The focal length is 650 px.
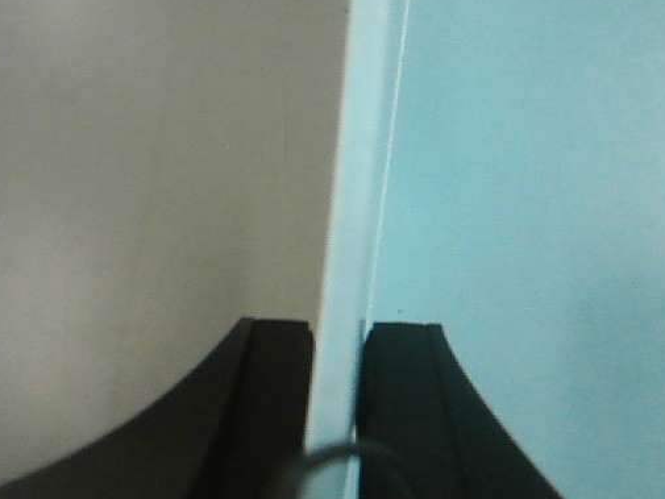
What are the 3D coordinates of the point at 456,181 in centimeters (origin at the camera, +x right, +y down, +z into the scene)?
(4.4, -2.5, 23.4)

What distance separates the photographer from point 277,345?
0.10 m

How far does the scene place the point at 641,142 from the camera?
0.680 ft

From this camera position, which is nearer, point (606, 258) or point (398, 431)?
point (398, 431)

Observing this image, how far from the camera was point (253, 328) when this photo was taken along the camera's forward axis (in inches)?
4.30

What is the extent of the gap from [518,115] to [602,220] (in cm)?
4.6

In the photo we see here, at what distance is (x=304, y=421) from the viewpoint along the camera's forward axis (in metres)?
0.09

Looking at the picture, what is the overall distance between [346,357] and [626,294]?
0.15 meters

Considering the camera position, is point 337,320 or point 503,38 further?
point 503,38

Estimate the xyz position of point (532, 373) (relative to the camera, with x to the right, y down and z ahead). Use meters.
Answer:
(0.069, 0.043, 0.228)

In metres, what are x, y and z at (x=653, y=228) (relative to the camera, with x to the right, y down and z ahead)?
(0.102, -0.007, 0.209)

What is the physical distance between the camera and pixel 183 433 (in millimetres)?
78

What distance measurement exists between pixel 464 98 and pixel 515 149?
0.03 meters

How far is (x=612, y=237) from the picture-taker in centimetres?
21.4

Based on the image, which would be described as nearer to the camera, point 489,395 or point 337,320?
point 337,320

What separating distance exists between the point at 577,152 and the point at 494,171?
0.03 meters

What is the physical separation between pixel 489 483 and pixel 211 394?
1.46 inches

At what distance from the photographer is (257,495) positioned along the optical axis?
75mm

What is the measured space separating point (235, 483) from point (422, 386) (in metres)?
0.03

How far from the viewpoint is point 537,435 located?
22.8 cm

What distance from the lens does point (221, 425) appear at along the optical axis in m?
0.08
